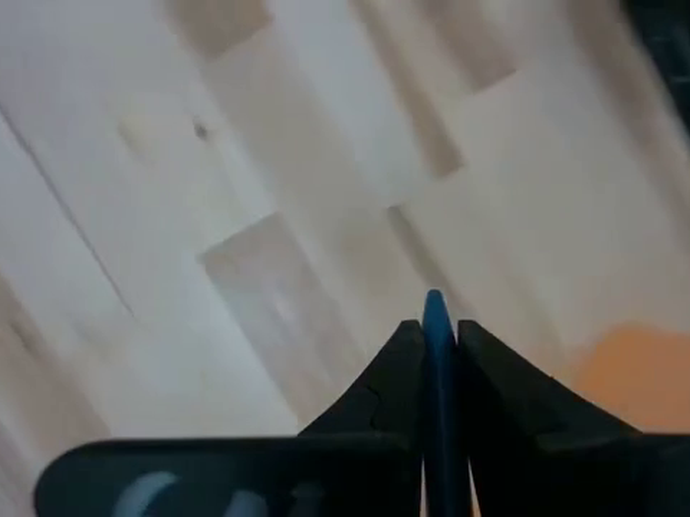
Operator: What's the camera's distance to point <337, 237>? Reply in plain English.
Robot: Point <337, 237> has a depth from the camera of 22.9 centimetres.
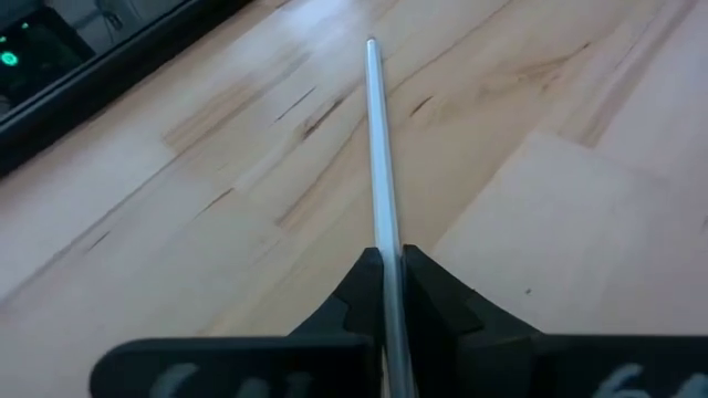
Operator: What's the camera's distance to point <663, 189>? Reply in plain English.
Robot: Point <663, 189> has a depth from the camera of 8.6 centimetres.
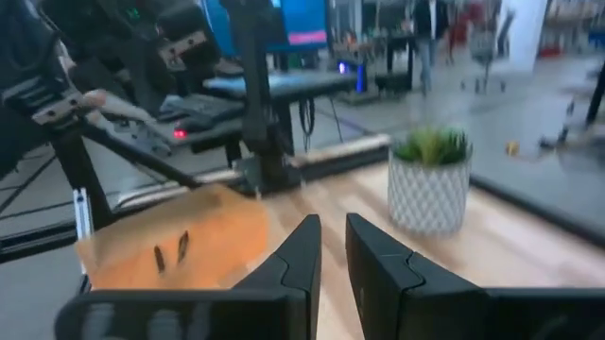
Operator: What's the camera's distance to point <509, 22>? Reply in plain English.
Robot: Point <509, 22> has a depth from the camera of 467.7 centimetres.
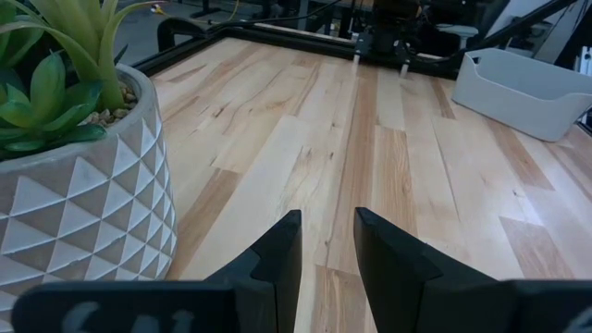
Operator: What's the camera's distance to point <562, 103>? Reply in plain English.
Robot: Point <562, 103> has a depth from the camera of 42.8 centimetres.
